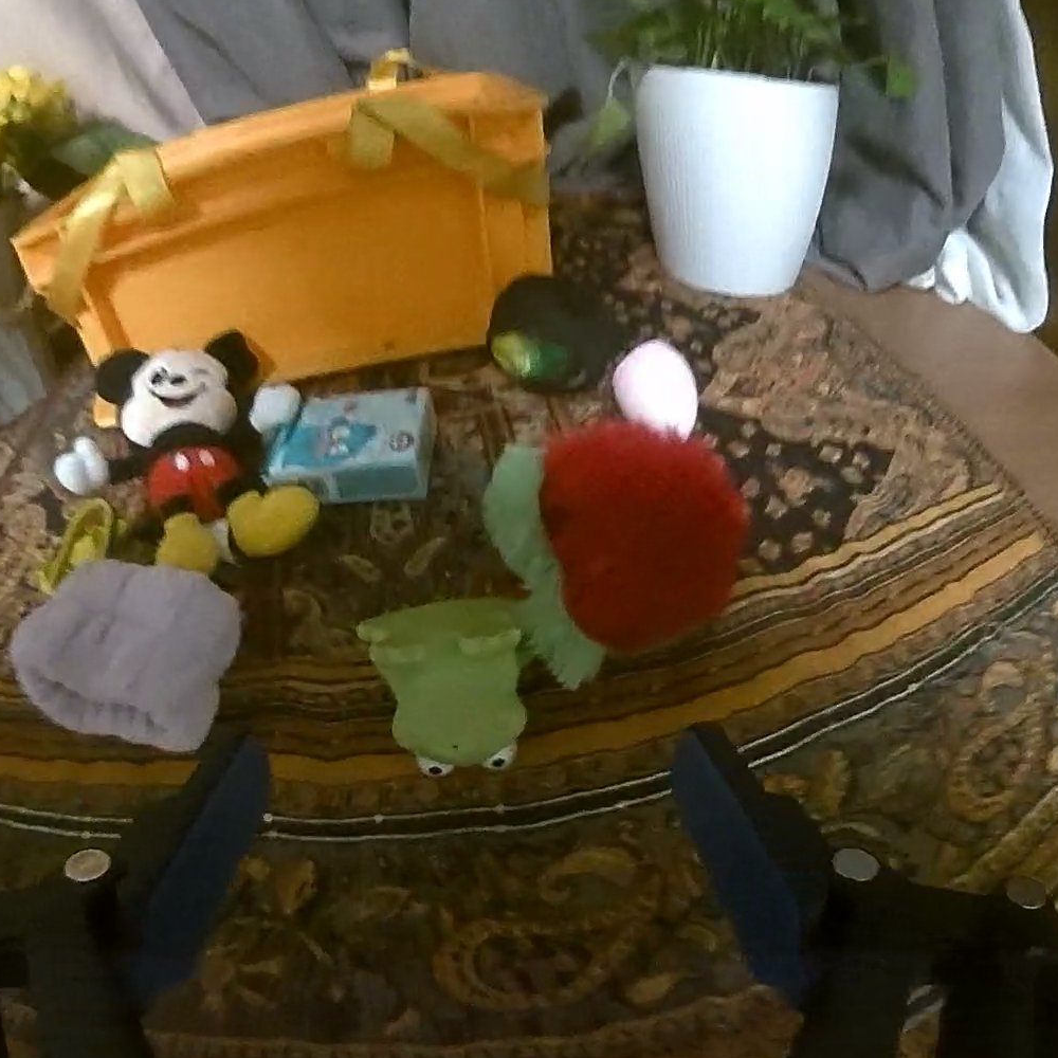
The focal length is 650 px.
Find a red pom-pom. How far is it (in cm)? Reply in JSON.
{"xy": [645, 517], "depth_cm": 18.6}
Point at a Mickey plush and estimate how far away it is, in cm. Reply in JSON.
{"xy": [193, 436], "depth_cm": 28.2}
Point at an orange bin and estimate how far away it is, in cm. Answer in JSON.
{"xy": [351, 231], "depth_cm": 30.1}
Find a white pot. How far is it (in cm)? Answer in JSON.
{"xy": [733, 149], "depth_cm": 31.0}
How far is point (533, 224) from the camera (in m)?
0.328
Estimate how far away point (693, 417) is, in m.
0.280
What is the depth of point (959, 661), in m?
0.194
